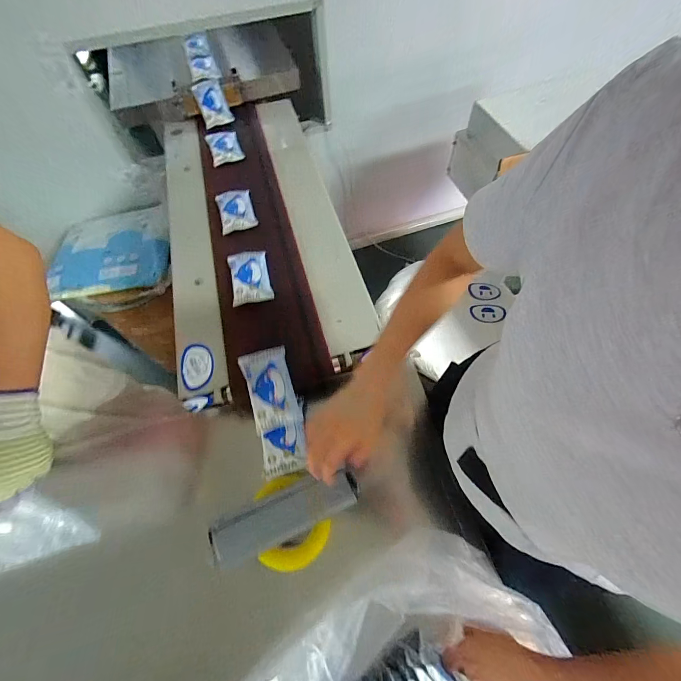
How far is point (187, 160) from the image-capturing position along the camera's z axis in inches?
37.82

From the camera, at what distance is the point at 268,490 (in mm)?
559

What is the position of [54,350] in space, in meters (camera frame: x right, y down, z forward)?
(-0.579, 0.019, 0.667)

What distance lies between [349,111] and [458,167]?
1.527ft

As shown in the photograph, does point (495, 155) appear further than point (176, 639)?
Yes

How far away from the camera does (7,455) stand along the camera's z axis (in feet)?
1.272

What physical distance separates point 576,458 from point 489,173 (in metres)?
1.288

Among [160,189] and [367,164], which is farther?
[367,164]

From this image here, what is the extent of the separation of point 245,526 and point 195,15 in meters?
1.231

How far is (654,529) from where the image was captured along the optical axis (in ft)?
0.597

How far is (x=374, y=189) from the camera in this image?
1600 mm

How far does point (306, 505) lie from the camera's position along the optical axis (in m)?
0.541

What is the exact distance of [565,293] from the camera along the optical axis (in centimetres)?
20.4

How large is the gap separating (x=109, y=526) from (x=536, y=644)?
2.819ft

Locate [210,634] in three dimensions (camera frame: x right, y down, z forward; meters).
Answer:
(-0.301, 0.681, 0.764)

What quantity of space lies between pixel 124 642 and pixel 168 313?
88.5 cm

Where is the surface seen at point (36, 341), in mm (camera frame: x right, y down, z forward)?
(-393, 1, 425)

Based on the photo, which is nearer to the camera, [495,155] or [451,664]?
[451,664]

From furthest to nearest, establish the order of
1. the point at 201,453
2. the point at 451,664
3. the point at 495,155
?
the point at 495,155, the point at 201,453, the point at 451,664

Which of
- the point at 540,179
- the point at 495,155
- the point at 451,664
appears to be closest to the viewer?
the point at 540,179

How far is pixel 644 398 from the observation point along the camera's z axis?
0.176m

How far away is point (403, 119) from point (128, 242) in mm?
1192

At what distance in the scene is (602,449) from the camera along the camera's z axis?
198 millimetres
